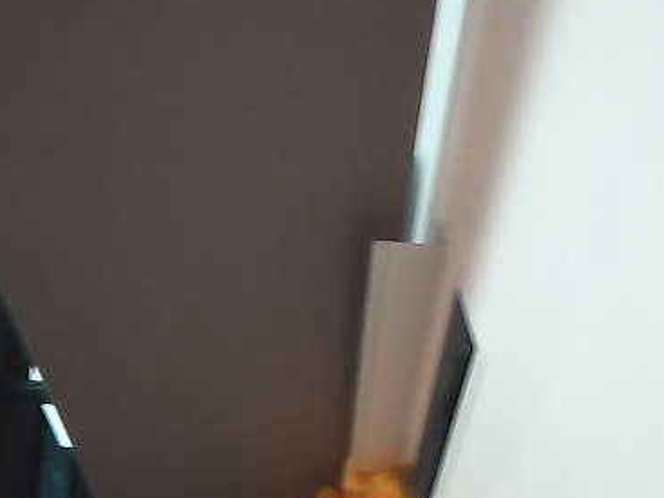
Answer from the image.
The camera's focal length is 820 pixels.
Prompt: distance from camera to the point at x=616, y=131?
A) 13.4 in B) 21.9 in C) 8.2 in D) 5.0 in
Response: A

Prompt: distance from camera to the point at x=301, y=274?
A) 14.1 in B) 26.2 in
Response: B

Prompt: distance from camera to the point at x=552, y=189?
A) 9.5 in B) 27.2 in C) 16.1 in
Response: C

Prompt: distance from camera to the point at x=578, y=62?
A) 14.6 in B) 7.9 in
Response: A

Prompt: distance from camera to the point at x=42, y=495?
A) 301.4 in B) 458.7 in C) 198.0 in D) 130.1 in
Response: C

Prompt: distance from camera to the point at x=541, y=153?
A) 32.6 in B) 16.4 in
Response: B

